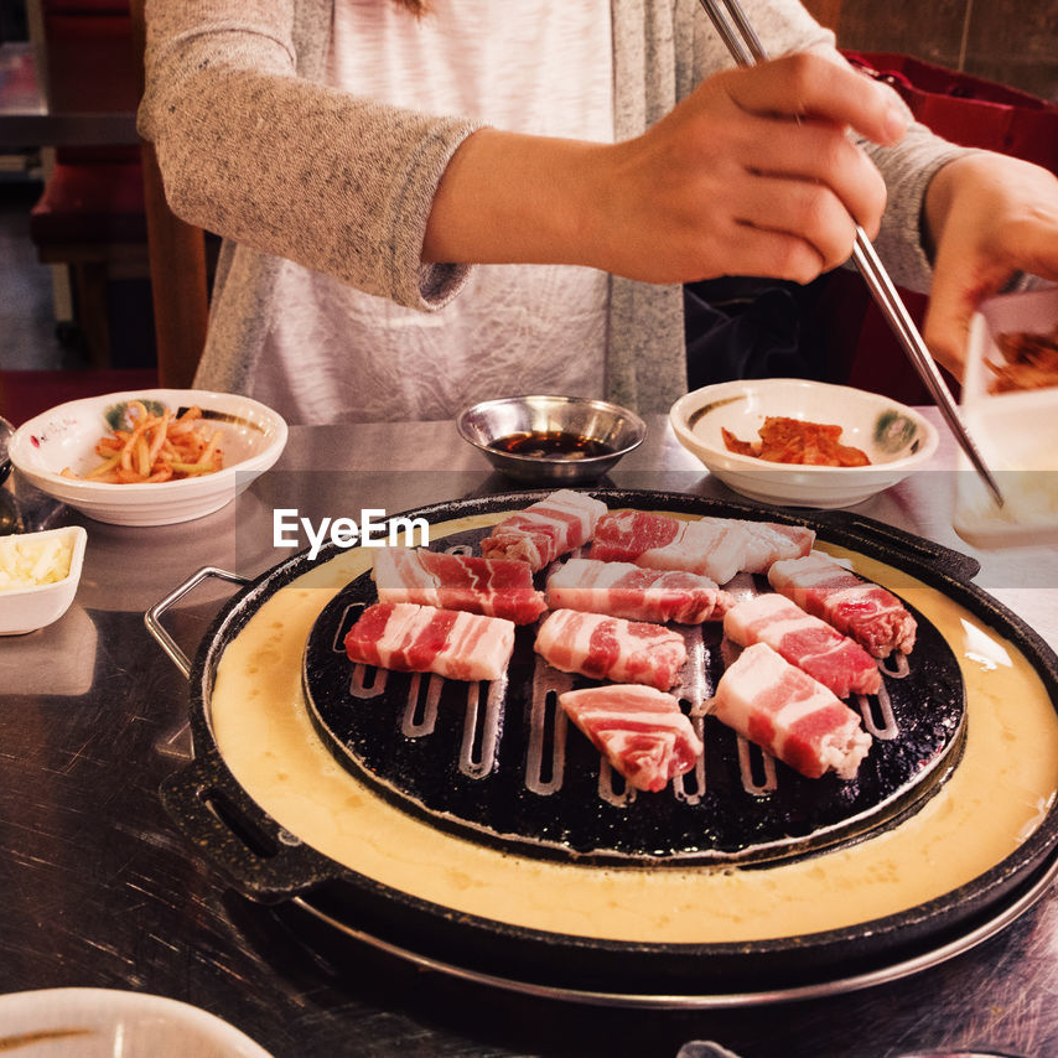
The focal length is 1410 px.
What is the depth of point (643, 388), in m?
1.03
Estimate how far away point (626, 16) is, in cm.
95.7
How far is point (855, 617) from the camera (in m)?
0.64
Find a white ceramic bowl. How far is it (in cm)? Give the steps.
Pixel: (144, 499)
Endpoints: (14, 462), (284, 446)
Apparent span = sqrt((284 - 14)**2 + (462 - 446)**2) = 270 px
True span ~ 15.5 cm
Distance = focal length * true span / apparent span = 1410 * 15.5 / 270 = 80.9 cm
